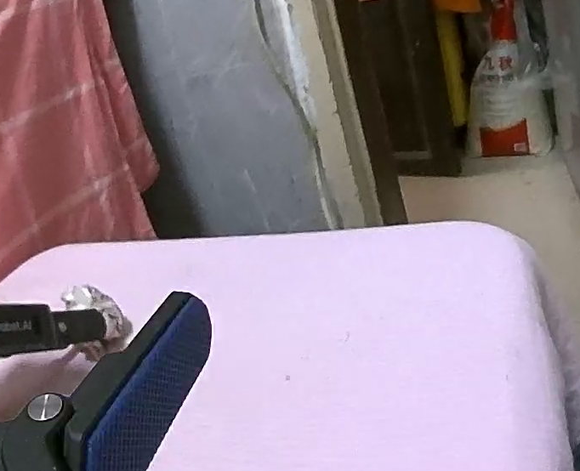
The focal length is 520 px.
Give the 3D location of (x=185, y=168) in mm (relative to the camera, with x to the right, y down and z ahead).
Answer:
(-151, -90, 737)

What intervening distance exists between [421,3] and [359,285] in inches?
45.55

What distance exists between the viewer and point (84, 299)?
308mm

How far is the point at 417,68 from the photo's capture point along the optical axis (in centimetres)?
130.1

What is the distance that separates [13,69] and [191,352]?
479 millimetres

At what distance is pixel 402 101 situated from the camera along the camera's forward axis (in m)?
1.371

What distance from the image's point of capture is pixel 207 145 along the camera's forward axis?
70.2cm

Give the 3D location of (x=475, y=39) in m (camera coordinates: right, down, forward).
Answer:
(0.526, -0.564, 1.364)

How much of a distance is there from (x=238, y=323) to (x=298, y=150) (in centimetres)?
39.4

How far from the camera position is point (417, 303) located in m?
0.263

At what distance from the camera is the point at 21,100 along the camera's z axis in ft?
1.569

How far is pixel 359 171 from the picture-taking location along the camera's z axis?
2.206ft

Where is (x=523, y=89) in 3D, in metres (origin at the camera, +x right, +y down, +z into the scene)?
(0.641, -0.399, 1.306)

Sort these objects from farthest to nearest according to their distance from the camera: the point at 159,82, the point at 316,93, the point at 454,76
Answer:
the point at 454,76 → the point at 159,82 → the point at 316,93

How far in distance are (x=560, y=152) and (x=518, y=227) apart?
15.38 inches

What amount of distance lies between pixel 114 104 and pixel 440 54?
1017 millimetres

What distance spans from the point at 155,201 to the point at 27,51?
34.5 cm

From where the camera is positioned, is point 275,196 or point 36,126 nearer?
point 36,126

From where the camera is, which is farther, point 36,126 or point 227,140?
point 227,140

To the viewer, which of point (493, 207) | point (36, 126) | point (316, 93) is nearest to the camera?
point (36, 126)

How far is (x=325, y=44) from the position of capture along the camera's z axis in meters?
0.590

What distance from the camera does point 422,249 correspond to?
303 millimetres

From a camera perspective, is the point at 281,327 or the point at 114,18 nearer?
the point at 281,327
